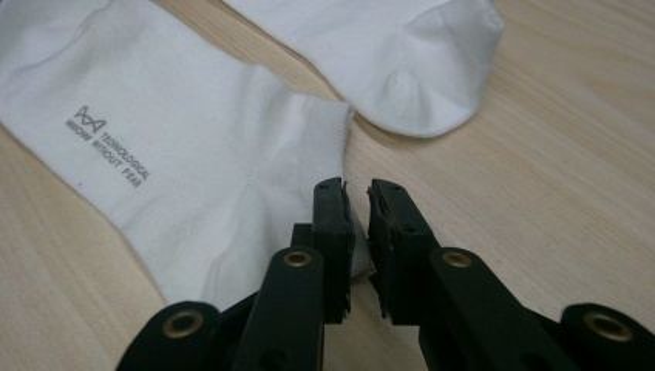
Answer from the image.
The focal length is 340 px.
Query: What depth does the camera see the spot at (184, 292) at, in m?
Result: 0.099
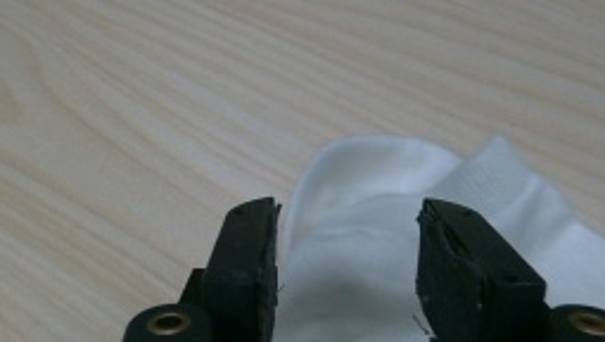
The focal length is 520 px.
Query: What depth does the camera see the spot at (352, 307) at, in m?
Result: 0.130
